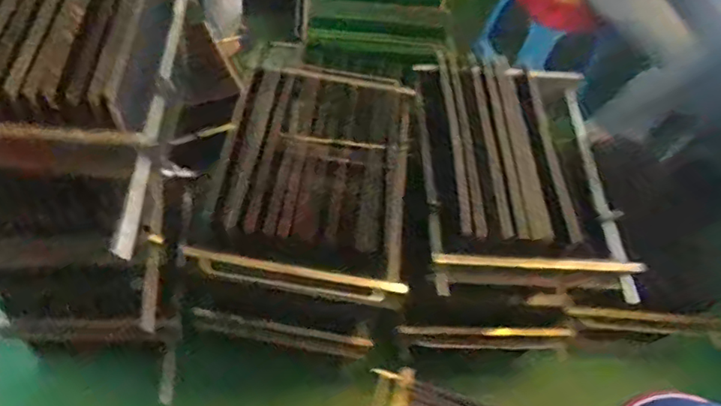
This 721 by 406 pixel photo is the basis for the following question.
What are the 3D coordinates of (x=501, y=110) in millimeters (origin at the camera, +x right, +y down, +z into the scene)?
(300, -197, 1260)

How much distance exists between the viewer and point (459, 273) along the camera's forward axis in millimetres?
1266

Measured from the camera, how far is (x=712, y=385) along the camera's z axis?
1.49 m

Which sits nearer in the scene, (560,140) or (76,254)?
(76,254)

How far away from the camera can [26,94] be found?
28.90 inches

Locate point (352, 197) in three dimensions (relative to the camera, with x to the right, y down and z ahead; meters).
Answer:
(-0.016, -0.010, 1.073)

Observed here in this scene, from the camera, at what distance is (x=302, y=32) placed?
6.269ft

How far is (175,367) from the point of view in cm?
128.8

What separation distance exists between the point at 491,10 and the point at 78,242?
1.81 meters

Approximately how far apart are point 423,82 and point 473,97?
0.14 m

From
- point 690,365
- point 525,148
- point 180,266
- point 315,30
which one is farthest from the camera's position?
point 315,30

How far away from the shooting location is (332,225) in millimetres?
1086

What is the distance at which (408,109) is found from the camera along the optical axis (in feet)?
4.54

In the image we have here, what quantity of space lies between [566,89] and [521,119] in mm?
447

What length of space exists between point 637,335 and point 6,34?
1.51 m

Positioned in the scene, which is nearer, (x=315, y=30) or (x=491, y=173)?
(x=491, y=173)

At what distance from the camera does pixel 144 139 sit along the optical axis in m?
0.80

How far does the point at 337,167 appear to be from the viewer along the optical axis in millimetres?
1089

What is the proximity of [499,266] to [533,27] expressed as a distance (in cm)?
113.1

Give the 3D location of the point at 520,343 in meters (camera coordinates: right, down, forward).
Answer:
(0.416, 0.368, 1.541)

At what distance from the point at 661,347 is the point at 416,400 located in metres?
0.66

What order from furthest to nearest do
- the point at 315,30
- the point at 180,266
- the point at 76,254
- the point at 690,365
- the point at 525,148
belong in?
the point at 315,30
the point at 690,365
the point at 180,266
the point at 525,148
the point at 76,254

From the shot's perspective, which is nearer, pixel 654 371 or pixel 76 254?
pixel 76 254
